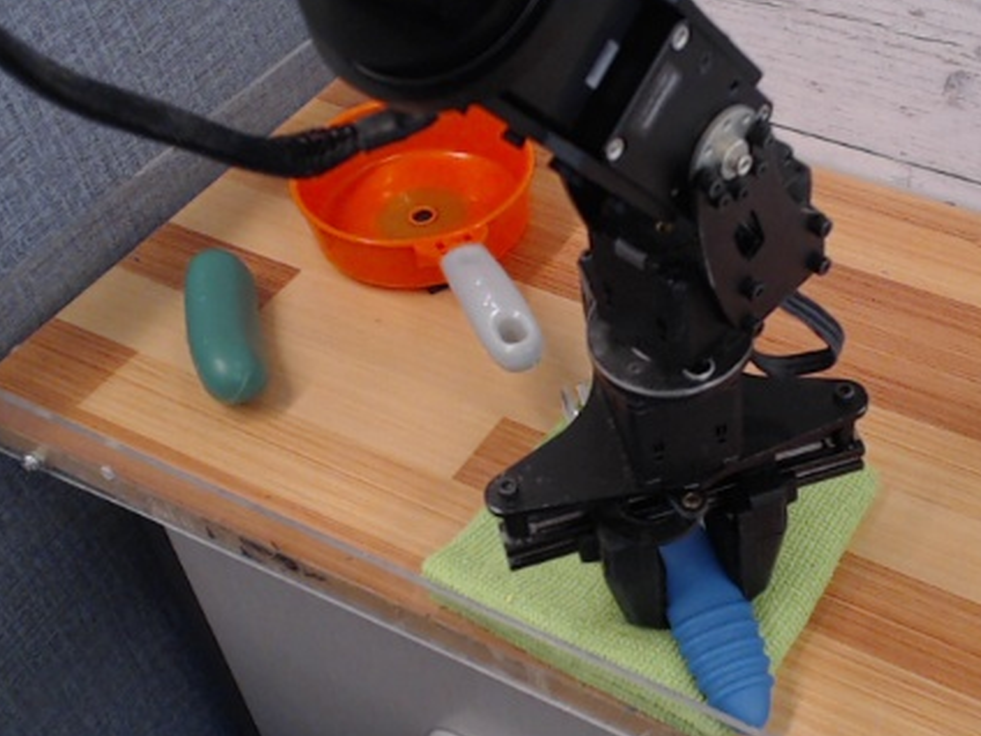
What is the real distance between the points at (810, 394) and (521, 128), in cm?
16.1
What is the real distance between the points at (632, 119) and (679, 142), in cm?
1.5
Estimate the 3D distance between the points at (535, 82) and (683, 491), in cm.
15.5
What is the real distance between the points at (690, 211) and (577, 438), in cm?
11.2
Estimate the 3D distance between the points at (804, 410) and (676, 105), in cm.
13.9
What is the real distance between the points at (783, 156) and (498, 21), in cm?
12.9
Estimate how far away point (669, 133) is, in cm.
24.8
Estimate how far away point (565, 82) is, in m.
0.228
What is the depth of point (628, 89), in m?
0.235
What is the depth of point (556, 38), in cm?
22.1
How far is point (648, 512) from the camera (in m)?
0.374
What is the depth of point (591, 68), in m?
0.232
